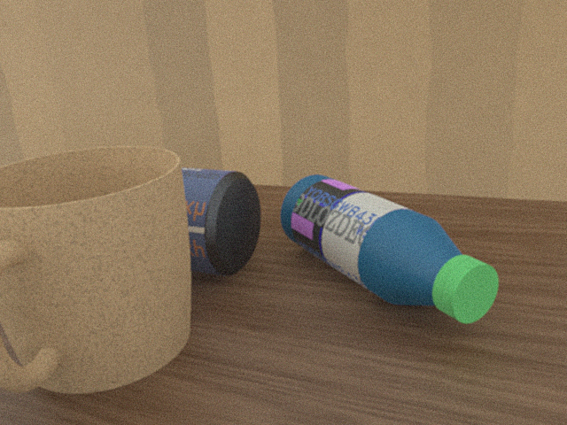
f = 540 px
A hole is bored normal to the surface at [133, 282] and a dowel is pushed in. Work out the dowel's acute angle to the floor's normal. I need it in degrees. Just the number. 86
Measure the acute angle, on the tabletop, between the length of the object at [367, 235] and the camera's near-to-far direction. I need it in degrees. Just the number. 28
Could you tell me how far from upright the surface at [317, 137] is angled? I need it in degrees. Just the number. 0
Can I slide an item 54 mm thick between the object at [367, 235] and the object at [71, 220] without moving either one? yes
